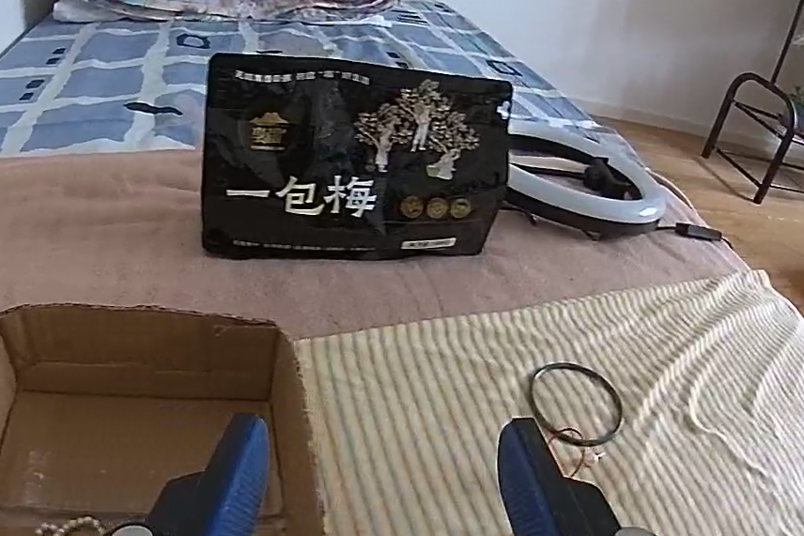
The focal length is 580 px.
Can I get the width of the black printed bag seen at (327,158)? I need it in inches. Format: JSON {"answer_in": 5.8}
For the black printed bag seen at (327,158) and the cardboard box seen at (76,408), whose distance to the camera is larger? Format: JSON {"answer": "black printed bag"}
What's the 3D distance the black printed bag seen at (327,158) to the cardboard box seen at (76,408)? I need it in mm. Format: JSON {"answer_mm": 245}
